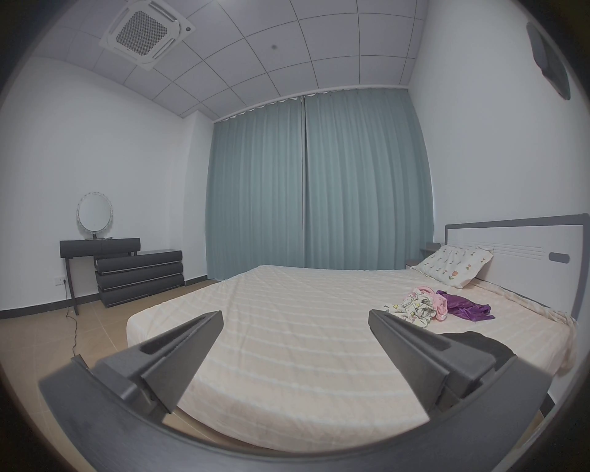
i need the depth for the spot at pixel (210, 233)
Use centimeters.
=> 245.7 centimeters.
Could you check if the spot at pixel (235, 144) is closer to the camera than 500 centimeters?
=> Yes.
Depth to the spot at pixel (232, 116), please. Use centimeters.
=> 234.6 centimeters.
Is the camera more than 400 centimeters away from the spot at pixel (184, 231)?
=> No.
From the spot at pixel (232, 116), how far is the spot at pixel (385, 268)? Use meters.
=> 3.435 meters.
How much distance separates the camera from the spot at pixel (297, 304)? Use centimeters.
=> 81.6 centimeters.
